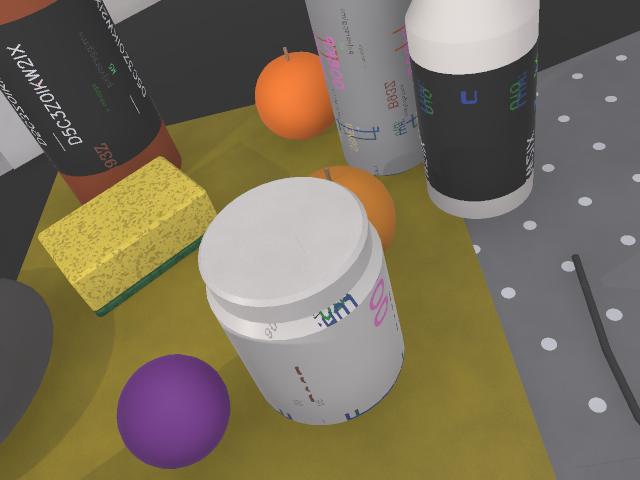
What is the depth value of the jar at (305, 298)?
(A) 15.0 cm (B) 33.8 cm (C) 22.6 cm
C
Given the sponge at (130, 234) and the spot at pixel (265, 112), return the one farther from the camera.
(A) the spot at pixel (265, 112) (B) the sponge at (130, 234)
A
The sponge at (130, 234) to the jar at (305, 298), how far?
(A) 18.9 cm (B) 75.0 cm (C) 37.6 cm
A
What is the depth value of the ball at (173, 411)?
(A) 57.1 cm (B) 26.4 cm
B
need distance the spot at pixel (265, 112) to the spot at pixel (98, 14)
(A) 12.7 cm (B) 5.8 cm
A
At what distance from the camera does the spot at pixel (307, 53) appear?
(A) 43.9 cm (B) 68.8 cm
A
